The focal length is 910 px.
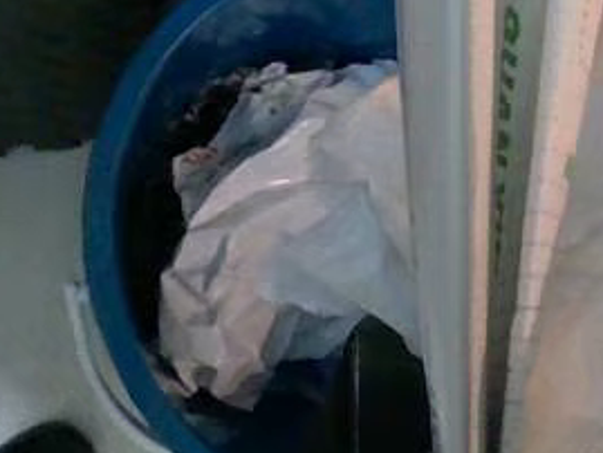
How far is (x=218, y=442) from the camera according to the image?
0.451 meters

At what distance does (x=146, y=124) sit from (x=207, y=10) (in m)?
0.064

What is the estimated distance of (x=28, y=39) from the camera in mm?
508

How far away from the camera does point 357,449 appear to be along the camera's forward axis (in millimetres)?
76

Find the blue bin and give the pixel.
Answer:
[128, 211]

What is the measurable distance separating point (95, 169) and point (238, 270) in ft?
0.454

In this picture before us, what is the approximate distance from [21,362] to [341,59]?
31.2 cm

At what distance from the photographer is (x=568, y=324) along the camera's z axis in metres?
0.074

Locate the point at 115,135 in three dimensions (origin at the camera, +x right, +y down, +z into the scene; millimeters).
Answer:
(-84, -41, 417)

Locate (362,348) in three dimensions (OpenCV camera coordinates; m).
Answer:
(0.006, 0.012, 0.087)

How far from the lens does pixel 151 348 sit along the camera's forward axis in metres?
0.504

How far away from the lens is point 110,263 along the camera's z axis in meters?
0.419

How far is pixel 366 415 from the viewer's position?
0.258 ft

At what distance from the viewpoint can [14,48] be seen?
0.513 m

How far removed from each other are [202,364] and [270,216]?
9.3 cm
